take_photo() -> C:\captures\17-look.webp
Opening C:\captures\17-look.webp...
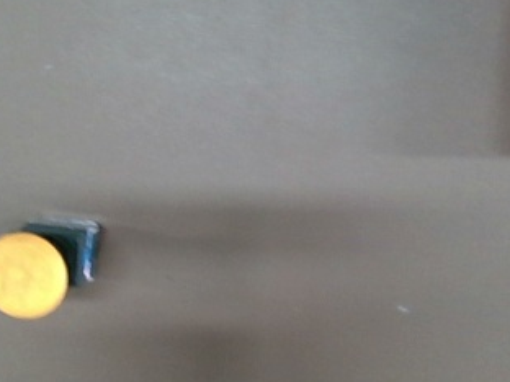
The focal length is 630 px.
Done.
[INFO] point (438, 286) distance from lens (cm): 36
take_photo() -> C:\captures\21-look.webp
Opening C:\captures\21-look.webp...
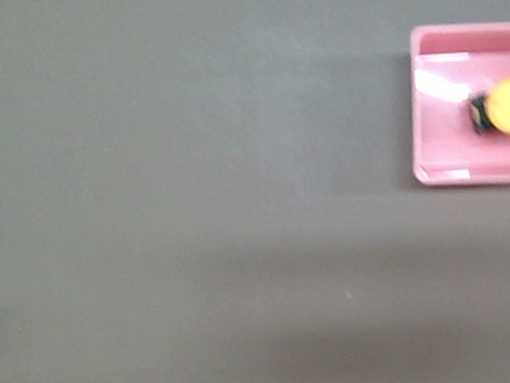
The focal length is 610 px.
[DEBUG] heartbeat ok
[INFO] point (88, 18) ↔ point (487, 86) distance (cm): 33
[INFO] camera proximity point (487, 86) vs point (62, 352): point (487, 86)
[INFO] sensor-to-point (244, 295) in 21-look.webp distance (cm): 53
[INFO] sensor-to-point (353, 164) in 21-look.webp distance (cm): 51
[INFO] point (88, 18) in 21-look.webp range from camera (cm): 54
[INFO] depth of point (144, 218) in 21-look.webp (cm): 54
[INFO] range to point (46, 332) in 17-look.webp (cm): 36
